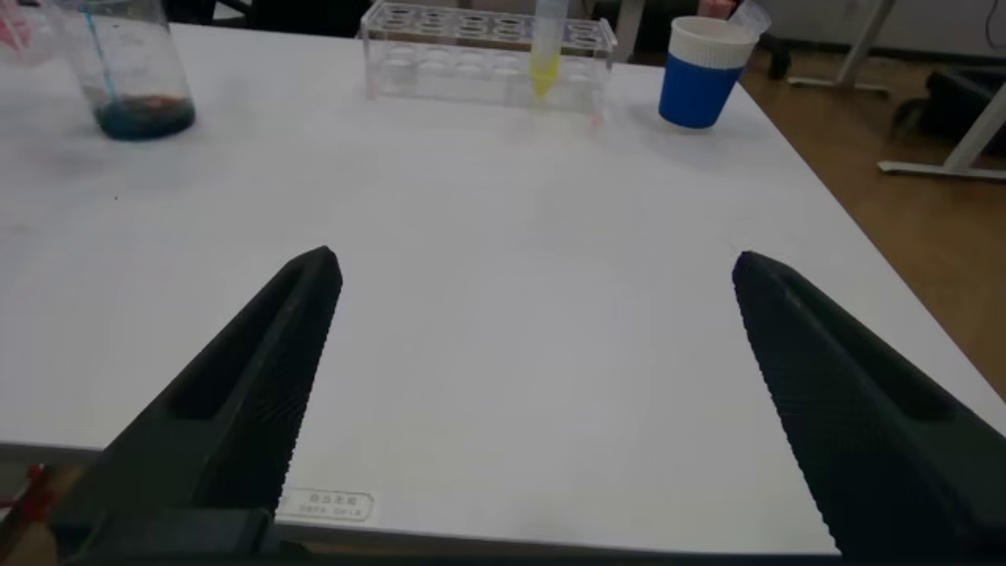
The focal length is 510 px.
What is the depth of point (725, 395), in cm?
27.1
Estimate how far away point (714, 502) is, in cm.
22.7
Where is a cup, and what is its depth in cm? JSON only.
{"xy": [711, 49], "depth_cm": 44.3}
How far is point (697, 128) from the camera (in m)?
0.503
